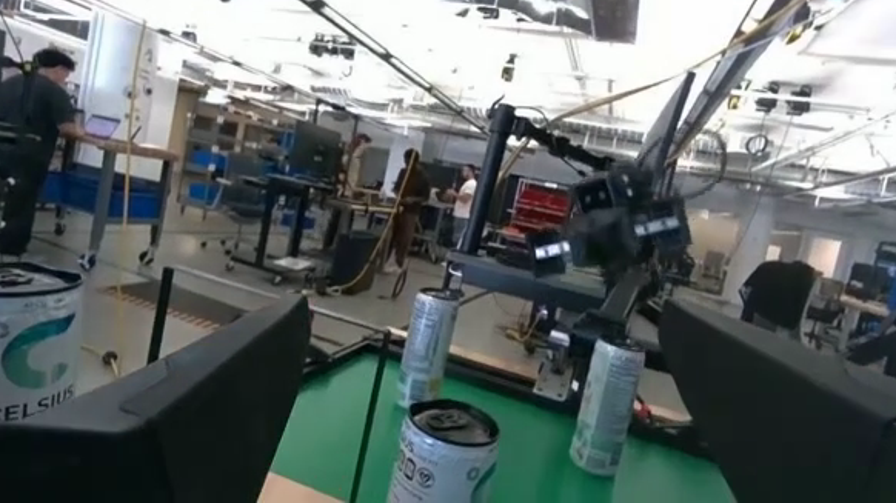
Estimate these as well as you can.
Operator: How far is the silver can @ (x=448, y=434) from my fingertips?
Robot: About 186 mm
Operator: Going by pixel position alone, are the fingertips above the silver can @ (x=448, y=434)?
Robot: Yes
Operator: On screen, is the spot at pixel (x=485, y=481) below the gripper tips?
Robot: Yes
